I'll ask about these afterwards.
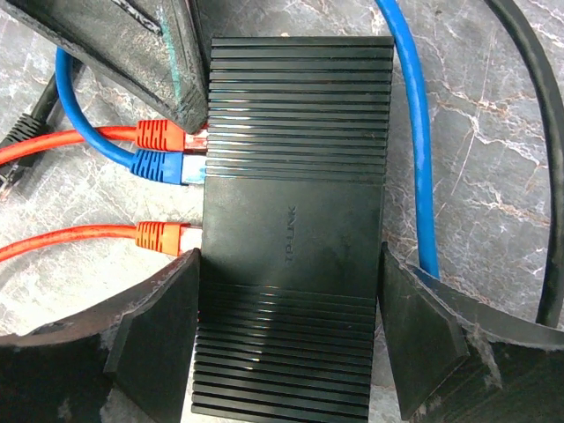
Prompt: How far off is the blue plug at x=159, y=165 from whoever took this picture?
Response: around 0.154 m

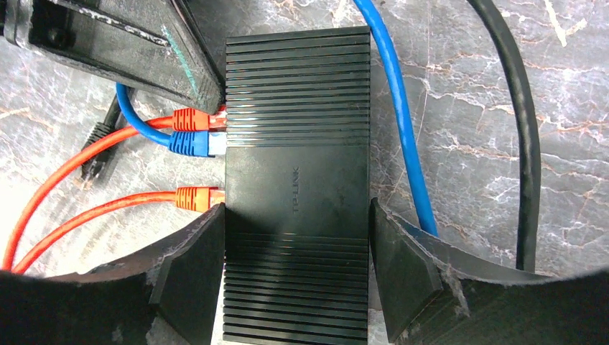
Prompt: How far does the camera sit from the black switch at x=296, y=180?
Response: around 0.136 m

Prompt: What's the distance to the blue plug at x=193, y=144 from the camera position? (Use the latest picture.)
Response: around 0.154 m

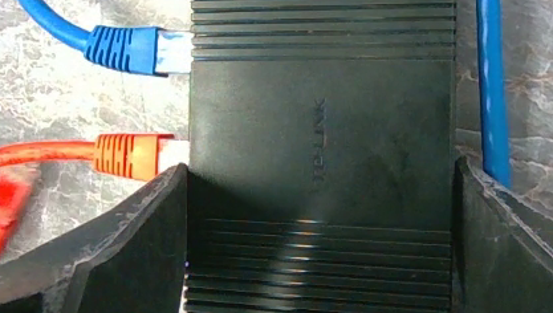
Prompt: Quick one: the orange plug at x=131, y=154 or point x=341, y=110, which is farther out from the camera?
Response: the orange plug at x=131, y=154

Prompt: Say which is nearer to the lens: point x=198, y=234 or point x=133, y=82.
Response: point x=198, y=234

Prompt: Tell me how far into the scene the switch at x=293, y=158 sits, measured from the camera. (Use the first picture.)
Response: around 0.133 m

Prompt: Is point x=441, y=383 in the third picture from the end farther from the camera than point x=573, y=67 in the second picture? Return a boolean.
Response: false

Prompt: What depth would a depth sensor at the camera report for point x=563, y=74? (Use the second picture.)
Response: around 0.134 m

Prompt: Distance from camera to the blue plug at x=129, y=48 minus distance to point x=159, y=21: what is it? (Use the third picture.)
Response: around -0.028 m

